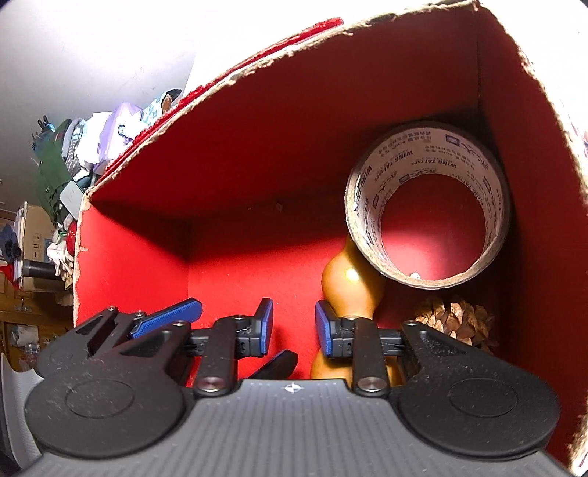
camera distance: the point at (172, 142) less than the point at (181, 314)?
yes
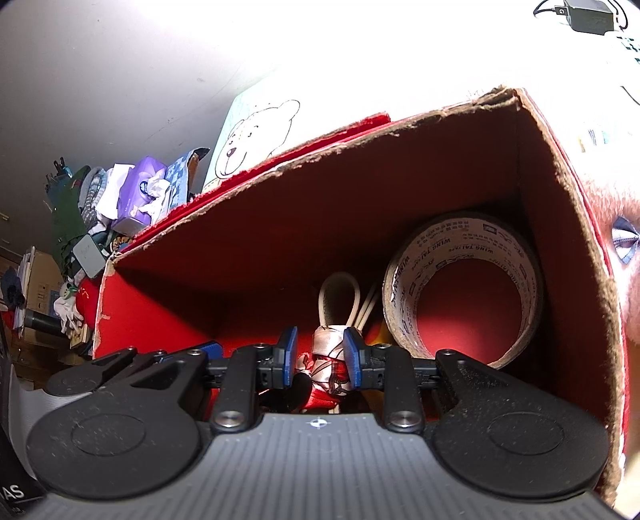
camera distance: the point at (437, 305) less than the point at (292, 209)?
no
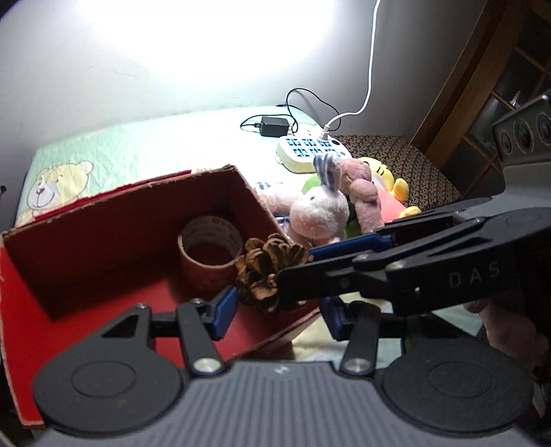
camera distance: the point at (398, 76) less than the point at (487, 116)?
yes
